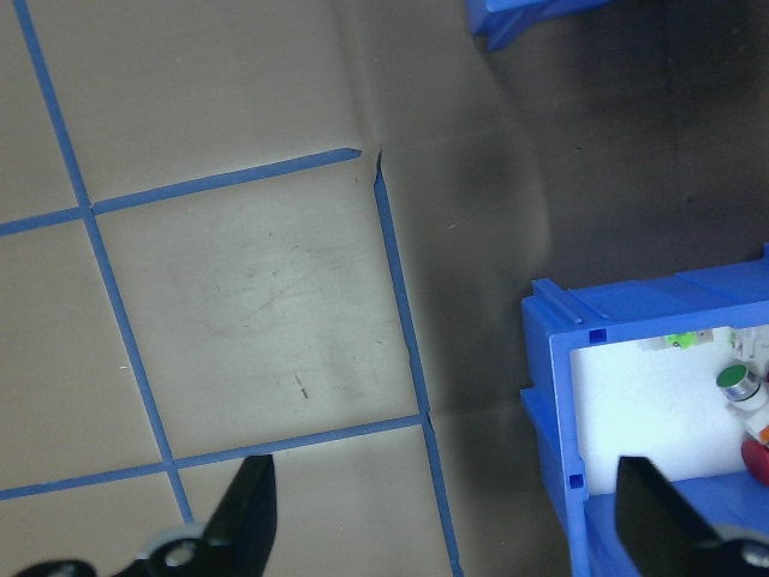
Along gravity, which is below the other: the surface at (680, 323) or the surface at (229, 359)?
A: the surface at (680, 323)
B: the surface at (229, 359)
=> B: the surface at (229, 359)
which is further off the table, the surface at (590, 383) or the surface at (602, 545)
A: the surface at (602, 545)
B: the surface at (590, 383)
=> A: the surface at (602, 545)
